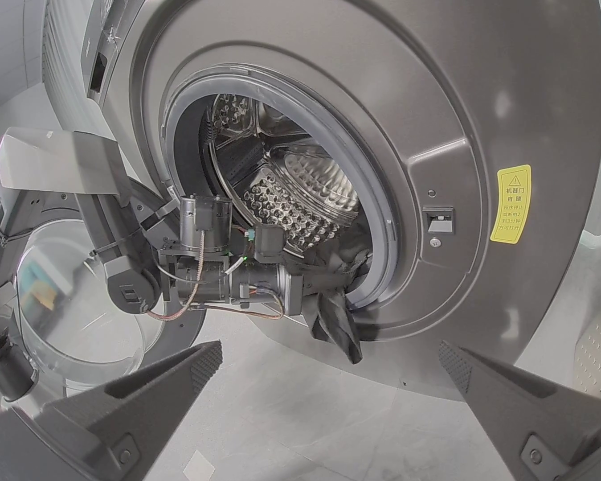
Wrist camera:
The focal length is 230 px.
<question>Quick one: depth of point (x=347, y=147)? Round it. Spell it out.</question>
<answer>Fourteen centimetres</answer>
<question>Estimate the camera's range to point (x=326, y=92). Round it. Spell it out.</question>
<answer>Thirteen centimetres</answer>
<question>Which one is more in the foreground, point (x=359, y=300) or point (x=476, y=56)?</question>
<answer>Point (x=476, y=56)</answer>
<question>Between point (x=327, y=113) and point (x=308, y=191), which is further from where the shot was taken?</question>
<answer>Point (x=308, y=191)</answer>
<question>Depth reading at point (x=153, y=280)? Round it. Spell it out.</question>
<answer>Twenty-two centimetres</answer>
